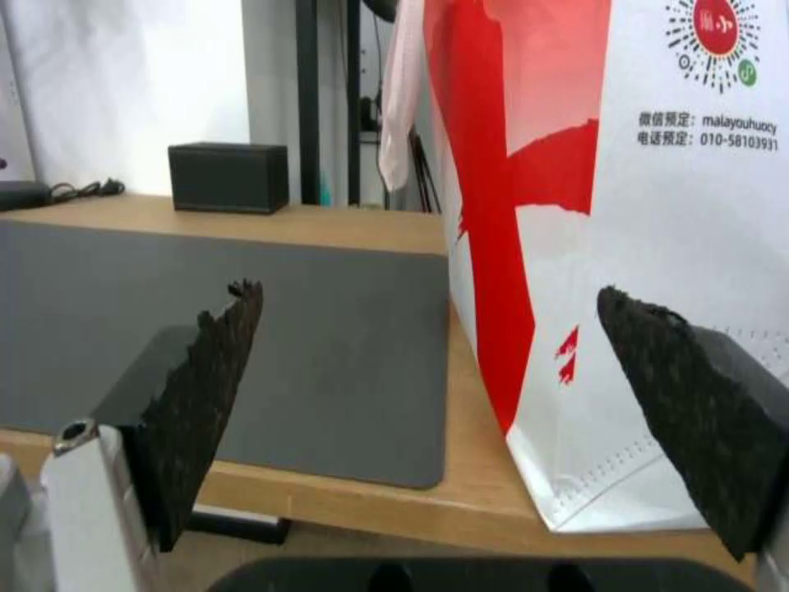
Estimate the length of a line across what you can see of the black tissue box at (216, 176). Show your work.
Real size ≈ 22.7 cm
Opposite edges: (171, 175), (287, 180)
Size in pixels = √((287 − 171)² + (180 − 175)²) = 116 px
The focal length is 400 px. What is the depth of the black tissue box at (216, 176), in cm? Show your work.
Depth = focal length × real size / size in pixels = 400 × 22.7 / 116 = 78.3 cm
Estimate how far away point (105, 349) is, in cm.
36.9
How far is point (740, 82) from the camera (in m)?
0.18
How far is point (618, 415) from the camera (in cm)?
22.2
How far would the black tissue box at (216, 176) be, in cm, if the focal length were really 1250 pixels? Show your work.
Depth = focal length × real size / size in pixels = 1250 × 22.7 / 116 = 244.6 cm
